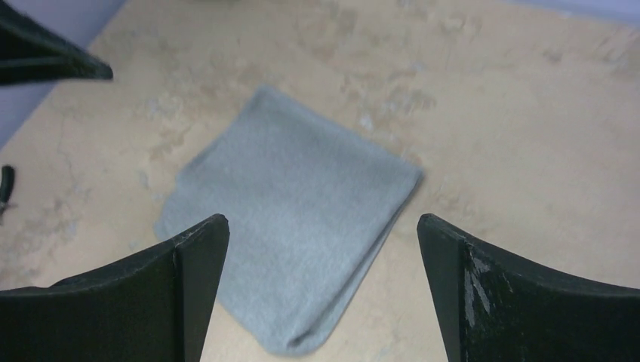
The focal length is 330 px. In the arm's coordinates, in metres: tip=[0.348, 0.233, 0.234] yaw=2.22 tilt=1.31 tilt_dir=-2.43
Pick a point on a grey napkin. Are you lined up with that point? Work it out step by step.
Grey napkin: pixel (309, 188)
Where the gripper would land if it went straight down: (369, 280)
Offset right in the image ≈ -0.066 m
Offset up in the image ≈ 0.109 m
Image right, in the arm's axes = (cos(yaw), sin(yaw)) = (cos(2.22), sin(2.22)) = (-0.605, 0.797)
Image up, in the arm's axes = (-sin(yaw), cos(yaw)) = (-0.797, -0.605)
Move = offset right * image right + offset up * image up = -0.066 * (-0.605, 0.797) + 0.109 * (-0.797, -0.605) = (-0.047, -0.119) m
New position = tip + move = (0.348, 0.233) + (-0.047, -0.119) = (0.301, 0.114) m
Length of the move = sqrt((-0.047)^2 + (-0.119)^2) = 0.128 m
Lined up (within 0.02 m)? 0.128 >= 0.02, so no
